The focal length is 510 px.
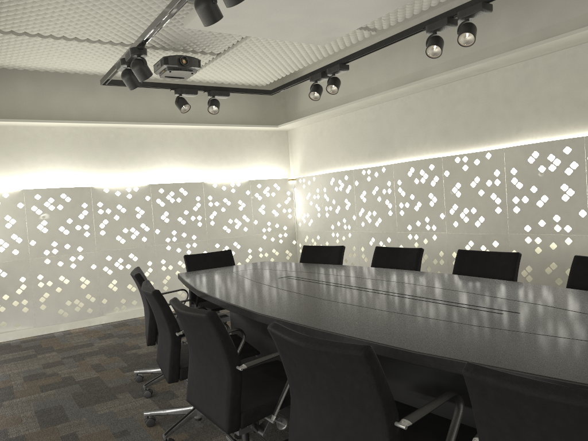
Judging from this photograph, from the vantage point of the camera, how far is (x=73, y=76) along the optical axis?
16.8 feet

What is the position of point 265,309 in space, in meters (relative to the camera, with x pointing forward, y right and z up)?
(2.22, -0.12, -0.39)

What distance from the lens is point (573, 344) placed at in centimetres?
145

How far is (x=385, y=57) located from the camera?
16.1ft

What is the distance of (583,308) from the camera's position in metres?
1.85

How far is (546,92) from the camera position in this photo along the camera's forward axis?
3590 millimetres

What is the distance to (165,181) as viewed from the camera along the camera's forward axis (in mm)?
5619

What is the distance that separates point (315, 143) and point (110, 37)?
8.82 feet

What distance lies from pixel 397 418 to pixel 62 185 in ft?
15.2

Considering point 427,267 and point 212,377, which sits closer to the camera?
point 212,377

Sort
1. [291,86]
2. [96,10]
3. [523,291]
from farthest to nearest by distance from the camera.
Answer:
[291,86], [96,10], [523,291]

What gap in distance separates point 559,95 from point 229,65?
9.74ft

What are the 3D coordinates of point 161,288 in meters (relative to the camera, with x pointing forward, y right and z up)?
(5.44, -1.42, -0.73)

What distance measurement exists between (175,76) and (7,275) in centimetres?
239

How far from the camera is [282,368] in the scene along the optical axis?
2.23 m

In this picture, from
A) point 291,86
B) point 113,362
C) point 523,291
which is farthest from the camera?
point 291,86

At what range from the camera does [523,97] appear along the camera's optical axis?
12.3 feet

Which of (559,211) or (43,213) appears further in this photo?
(43,213)

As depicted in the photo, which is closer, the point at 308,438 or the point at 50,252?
the point at 308,438

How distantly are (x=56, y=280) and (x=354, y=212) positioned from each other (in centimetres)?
304

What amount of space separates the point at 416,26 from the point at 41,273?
13.0 feet

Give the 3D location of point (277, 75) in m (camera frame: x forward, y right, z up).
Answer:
(5.51, -0.18, 1.57)

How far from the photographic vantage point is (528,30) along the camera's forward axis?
12.0 ft
